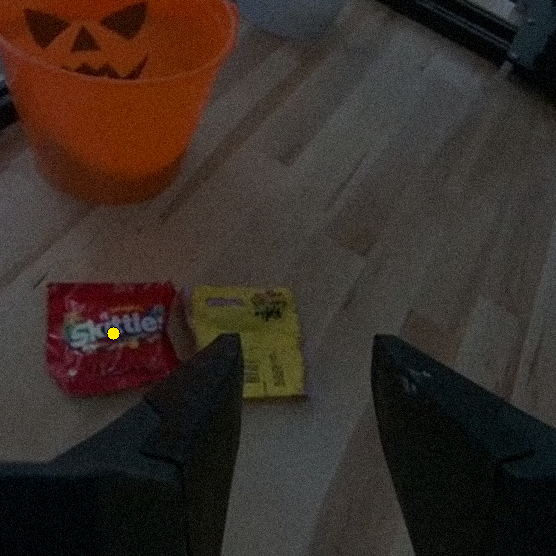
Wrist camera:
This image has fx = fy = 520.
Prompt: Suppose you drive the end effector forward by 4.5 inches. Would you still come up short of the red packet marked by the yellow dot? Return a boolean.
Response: True

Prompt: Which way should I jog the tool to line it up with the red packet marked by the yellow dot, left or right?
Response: To bring the tool in line with the red packet marked by the yellow dot, nudge it left.

